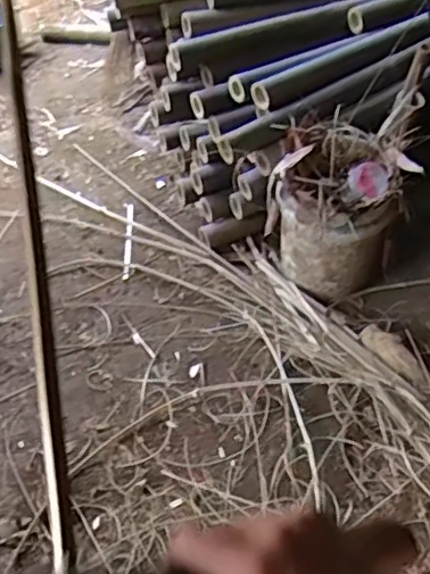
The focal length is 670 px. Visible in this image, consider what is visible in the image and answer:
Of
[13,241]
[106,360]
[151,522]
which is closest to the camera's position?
[151,522]

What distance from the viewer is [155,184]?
7.163 feet

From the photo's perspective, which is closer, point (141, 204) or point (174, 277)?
point (174, 277)

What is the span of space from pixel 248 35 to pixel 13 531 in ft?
4.504

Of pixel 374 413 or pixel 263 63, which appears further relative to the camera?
pixel 263 63

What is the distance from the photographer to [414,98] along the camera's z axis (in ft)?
5.690

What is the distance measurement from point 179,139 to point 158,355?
0.690m

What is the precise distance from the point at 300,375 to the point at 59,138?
1.230 metres

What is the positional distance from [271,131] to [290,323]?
0.495 m

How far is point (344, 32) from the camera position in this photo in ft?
6.118

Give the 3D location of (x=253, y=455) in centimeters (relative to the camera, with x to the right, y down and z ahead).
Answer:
(8.8, 39.2, 153.6)

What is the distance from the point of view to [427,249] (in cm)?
197.1

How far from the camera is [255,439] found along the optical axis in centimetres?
156.6

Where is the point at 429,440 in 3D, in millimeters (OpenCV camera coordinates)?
(503, 359, 1527)

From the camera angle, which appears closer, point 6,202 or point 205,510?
point 205,510

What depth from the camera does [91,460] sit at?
62.02 inches

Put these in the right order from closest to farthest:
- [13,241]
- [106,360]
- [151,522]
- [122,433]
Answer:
[151,522] → [122,433] → [106,360] → [13,241]

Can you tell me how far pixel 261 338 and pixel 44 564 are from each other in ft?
2.492

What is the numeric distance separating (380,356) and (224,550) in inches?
54.73

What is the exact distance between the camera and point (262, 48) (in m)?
1.849

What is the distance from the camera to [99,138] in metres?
2.392

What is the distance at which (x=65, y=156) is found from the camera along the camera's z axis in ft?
7.452

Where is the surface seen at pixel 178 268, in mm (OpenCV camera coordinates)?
(-106, -51, 1964)
